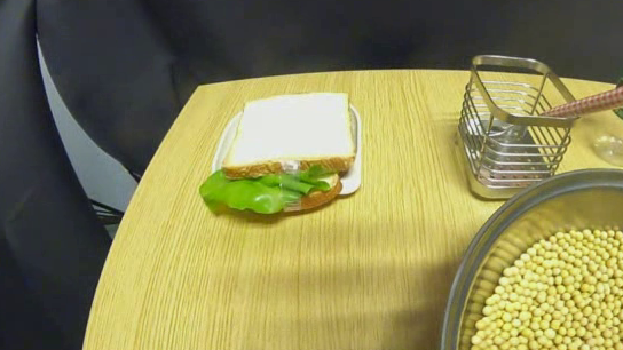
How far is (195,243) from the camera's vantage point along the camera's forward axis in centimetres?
31.8

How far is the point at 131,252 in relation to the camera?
0.324 m

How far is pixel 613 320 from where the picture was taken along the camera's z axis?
0.175 meters

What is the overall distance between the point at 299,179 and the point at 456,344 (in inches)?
7.62

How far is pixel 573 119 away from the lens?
21.6 centimetres

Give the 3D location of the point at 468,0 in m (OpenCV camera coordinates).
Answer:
(0.184, -0.268, 0.398)

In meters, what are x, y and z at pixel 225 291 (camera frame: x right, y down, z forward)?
(-0.073, 0.101, 0.275)

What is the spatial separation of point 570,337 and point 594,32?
1.575ft

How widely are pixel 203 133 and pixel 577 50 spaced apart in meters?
0.537

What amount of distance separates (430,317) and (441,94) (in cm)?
32.6

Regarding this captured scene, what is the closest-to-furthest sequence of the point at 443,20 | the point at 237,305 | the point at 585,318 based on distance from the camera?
the point at 585,318 → the point at 237,305 → the point at 443,20

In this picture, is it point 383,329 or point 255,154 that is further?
point 255,154

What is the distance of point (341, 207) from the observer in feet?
1.040

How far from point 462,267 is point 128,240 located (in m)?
0.314

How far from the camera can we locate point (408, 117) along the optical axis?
404 millimetres

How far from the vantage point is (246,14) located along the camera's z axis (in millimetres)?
469

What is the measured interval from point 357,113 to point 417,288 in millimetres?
226

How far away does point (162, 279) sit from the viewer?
0.963 ft

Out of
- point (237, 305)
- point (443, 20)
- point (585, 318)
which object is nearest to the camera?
point (585, 318)

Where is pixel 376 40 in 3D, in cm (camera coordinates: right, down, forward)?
(7.9, -21.4, 47.5)

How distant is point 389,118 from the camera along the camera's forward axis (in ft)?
1.337

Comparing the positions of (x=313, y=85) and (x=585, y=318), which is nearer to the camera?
(x=585, y=318)
